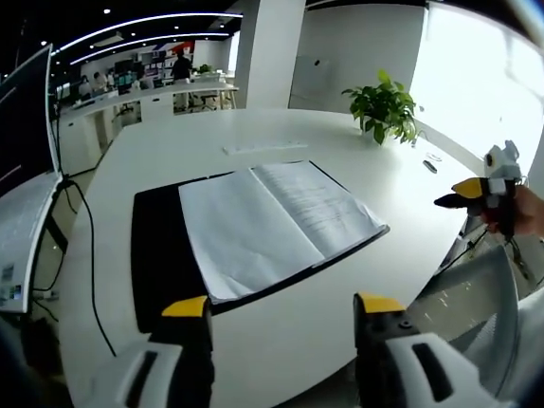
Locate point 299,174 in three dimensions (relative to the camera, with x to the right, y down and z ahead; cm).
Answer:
(6.8, -7.6, 50.0)

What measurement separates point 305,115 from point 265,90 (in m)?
1.97

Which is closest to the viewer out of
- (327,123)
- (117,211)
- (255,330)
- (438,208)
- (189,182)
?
(255,330)

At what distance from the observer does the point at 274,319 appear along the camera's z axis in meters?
0.23

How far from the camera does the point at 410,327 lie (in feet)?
0.19

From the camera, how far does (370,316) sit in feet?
0.25

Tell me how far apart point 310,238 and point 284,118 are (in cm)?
83.6

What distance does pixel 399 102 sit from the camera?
2.302ft

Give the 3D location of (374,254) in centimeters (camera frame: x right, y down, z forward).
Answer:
(18.9, 9.3, 32.5)

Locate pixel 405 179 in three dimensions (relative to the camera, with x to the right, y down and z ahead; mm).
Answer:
(479, -90, 603)

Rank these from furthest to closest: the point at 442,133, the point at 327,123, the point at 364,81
the point at 364,81 > the point at 442,133 > the point at 327,123

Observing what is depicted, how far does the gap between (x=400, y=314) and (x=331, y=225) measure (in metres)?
0.29

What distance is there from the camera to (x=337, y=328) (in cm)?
21.9

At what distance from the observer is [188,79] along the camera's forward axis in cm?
348.1

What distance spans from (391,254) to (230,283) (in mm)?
297

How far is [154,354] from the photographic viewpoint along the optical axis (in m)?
0.05

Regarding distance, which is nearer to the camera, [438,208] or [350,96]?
[438,208]

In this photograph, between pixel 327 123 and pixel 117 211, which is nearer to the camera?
pixel 117 211

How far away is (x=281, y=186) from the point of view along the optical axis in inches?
17.43

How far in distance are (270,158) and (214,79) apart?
4.27 metres

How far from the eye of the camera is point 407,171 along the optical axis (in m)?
0.67

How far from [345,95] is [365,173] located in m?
2.67

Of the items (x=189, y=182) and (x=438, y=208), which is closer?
(x=189, y=182)
